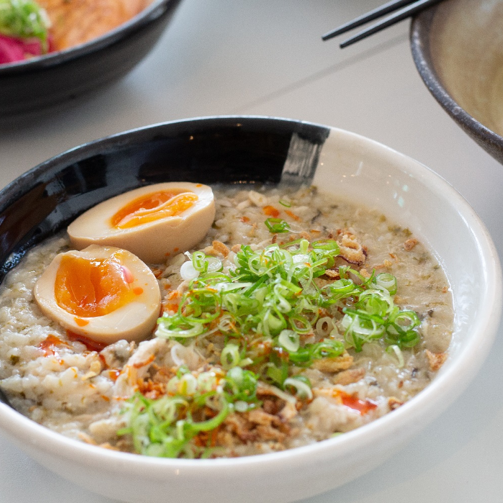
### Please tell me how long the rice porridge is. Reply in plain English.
Roughly 15.4 cm.

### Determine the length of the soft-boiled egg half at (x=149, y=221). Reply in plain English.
About 5.6 cm.

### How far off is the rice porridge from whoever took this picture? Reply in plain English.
The rice porridge sits about 33.9 cm away.

